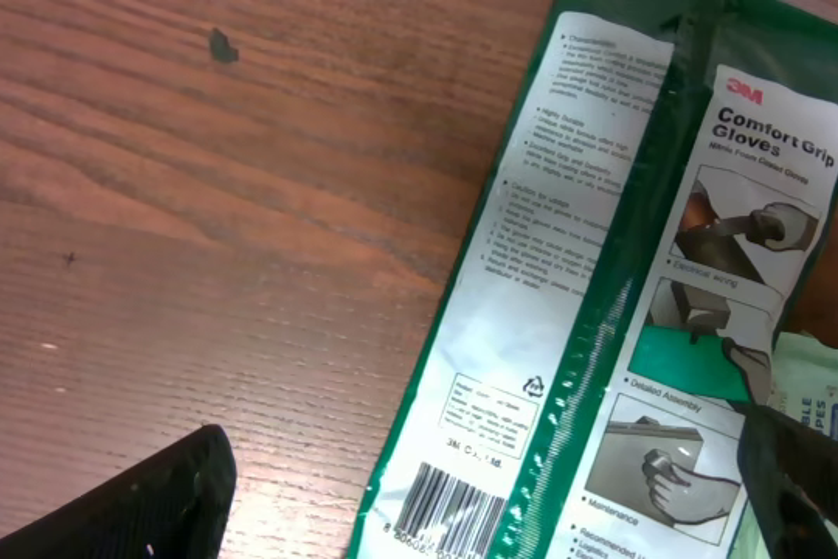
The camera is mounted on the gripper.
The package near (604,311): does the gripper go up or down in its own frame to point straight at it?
down
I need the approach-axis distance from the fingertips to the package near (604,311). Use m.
0.100 m
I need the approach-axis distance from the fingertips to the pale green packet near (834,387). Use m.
0.088 m
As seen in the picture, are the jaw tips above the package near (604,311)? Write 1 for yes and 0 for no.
0
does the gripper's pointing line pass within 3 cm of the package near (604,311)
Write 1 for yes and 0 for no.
0
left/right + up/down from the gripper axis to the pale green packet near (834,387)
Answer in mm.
139 mm to the right, then 48 mm down
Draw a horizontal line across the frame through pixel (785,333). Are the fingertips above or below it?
below
